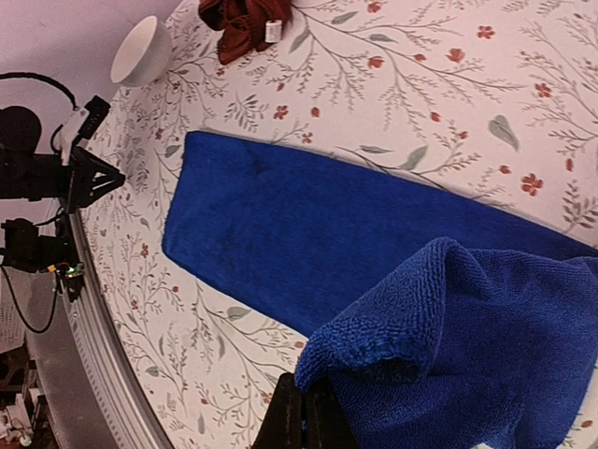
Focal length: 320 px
**Quick one: depth of pixel (486, 190)? Round it.**
21 cm

**So how far away from us is pixel (486, 137) in this picture? Round it.**
21 cm

**Which of pixel (277, 322) and pixel (495, 80) is at the front, depth-wise?**
pixel (495, 80)

**the depth at pixel (264, 145)? Round it.**
30 cm

**Guess how far pixel (83, 396) is from the lens. Round it.**
45 cm

